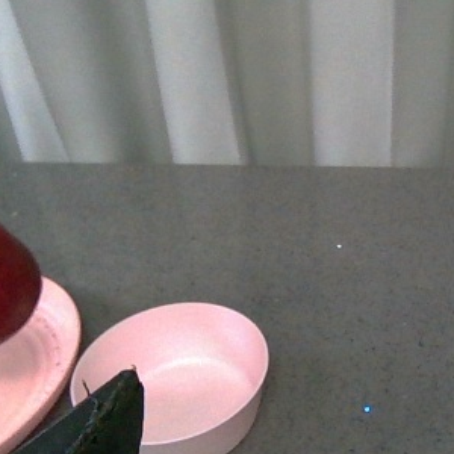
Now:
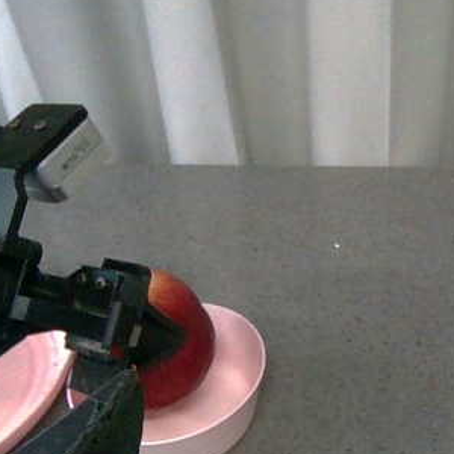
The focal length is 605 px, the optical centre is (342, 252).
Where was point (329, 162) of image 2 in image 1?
[331, 162]
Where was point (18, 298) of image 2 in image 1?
moved
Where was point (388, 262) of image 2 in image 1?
[390, 263]
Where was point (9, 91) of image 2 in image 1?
[12, 91]
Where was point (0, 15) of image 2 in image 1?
[3, 15]
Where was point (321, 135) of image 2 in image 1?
[323, 135]
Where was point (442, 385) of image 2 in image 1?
[445, 385]
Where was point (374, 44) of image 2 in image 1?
[377, 45]
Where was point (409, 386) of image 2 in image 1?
[411, 387]
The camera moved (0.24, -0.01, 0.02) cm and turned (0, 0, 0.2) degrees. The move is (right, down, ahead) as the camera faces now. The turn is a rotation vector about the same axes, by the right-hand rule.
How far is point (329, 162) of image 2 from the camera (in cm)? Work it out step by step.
Same point in image 1: (331, 162)
Lens distortion: small
With the camera's turn undone = (331, 162) rotated by (0, 0, -0.2) degrees = (331, 162)
Disparity in x = 331 − 329 = 2 px, too small to triangulate
Depth ≈ 72.9 cm
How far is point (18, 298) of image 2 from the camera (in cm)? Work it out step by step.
Same point in image 1: it moved, so can't triangulate
Depth ≈ 26.4 cm
